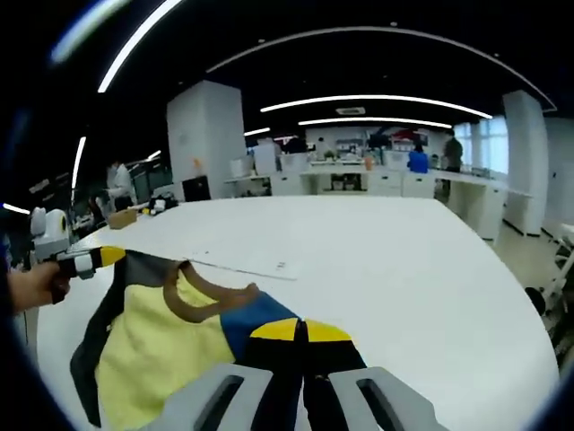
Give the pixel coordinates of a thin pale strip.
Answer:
(242, 264)

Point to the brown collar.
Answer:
(211, 301)

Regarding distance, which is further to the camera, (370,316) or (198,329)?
(370,316)

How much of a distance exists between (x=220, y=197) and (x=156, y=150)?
288.5cm

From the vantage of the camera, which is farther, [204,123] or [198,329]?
[204,123]

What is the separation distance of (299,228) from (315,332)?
16.90 inches

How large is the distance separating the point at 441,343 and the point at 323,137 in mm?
5685

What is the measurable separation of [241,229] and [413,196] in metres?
1.95

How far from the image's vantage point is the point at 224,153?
2.73 metres

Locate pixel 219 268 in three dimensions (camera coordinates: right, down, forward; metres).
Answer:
(-0.155, 0.076, 0.357)

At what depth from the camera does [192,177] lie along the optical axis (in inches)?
103.09

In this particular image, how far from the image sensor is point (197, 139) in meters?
2.37

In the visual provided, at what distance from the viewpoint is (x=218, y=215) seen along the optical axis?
72.4 centimetres

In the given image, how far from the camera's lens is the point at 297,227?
521mm

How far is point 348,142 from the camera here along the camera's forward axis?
4.86 m

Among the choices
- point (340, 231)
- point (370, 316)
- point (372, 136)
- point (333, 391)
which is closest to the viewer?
point (333, 391)

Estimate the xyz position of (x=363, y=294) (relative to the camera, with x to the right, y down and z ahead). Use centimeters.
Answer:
(9.7, 9.2, 25.2)

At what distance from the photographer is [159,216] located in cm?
89.8

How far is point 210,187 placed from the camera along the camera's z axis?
100.83 inches
